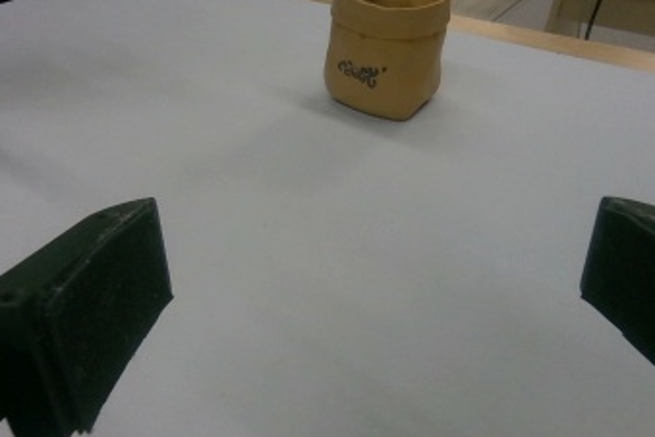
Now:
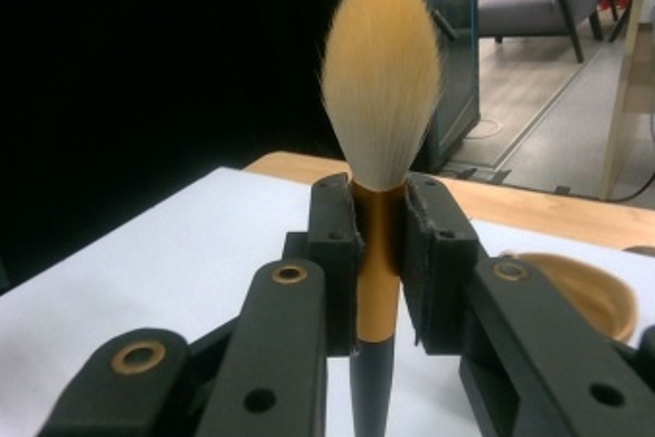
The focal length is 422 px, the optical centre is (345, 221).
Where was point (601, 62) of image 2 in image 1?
out of view
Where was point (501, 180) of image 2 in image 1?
hidden
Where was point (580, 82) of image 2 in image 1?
out of view
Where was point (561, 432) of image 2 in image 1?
on the gripper
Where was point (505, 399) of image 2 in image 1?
on the gripper
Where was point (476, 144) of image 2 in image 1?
hidden
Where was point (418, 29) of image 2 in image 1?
out of view
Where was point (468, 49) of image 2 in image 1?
out of view
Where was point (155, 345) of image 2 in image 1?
on the gripper
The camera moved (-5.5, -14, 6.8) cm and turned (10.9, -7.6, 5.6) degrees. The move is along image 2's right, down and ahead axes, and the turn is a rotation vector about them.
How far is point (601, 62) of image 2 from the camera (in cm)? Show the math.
Match in image 1: out of view, so can't triangulate
Depth ~ 276.9 cm
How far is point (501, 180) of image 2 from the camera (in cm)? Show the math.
Match in image 1: hidden, so can't triangulate
Depth ~ 178.6 cm
